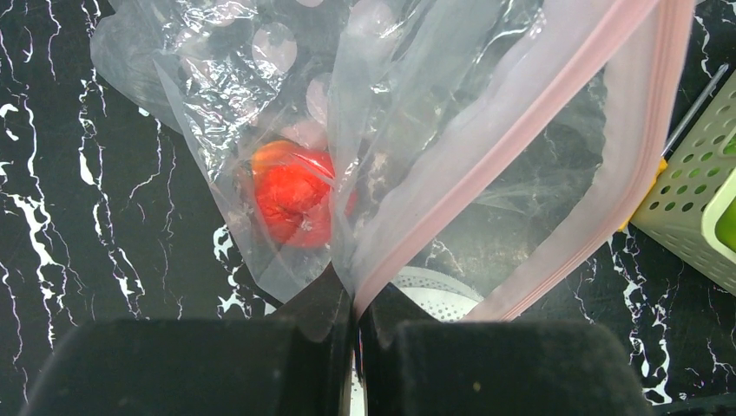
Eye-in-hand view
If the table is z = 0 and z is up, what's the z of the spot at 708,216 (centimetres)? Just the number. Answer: 8.4
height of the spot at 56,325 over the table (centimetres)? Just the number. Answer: 0.0
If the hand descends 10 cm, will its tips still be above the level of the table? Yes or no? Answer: Yes
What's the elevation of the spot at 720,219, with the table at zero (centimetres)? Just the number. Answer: 7.7
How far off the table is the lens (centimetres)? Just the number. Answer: 30.8
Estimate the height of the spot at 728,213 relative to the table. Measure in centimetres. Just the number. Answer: 8.1
